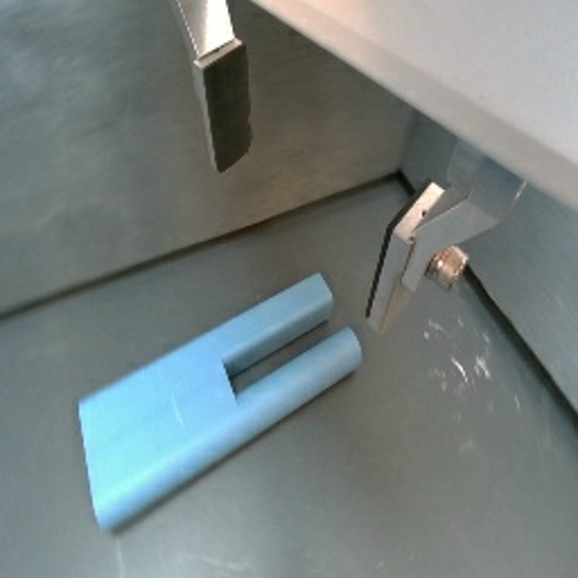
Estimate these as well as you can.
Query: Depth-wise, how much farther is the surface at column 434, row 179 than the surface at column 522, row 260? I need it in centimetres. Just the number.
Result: 4.7
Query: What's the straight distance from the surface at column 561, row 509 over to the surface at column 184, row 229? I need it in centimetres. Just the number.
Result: 25.7
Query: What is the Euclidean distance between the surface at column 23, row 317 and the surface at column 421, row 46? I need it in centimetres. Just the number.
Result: 25.9
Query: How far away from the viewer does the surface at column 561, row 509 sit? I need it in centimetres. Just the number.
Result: 18.7
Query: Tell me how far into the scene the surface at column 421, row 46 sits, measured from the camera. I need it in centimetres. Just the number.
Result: 6.9
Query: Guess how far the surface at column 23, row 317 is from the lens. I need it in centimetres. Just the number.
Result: 22.9
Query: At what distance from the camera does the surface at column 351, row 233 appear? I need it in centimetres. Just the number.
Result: 27.4
